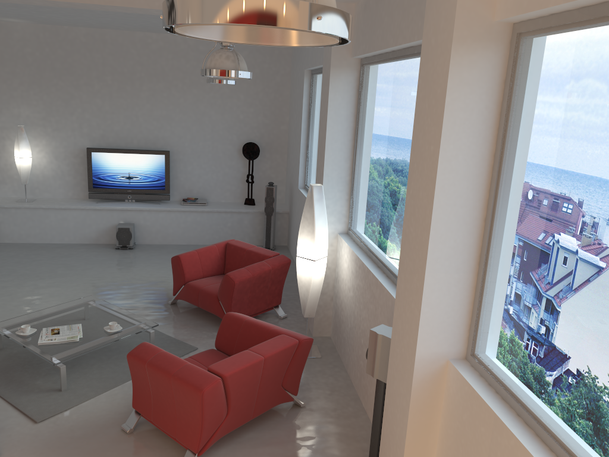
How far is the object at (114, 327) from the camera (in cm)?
513.7
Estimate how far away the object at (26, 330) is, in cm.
496.8
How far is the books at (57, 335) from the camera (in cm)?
496.5
